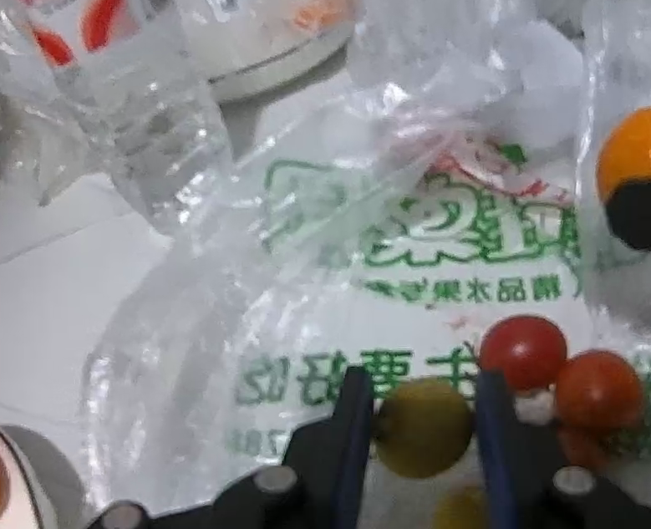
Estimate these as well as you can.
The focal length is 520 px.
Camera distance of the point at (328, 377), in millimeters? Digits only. 186
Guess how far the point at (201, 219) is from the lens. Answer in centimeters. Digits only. 19.9
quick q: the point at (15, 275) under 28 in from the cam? Yep.
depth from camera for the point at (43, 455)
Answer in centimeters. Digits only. 19.9
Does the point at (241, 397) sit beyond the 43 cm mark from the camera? Nope.
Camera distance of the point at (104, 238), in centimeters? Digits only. 29.3
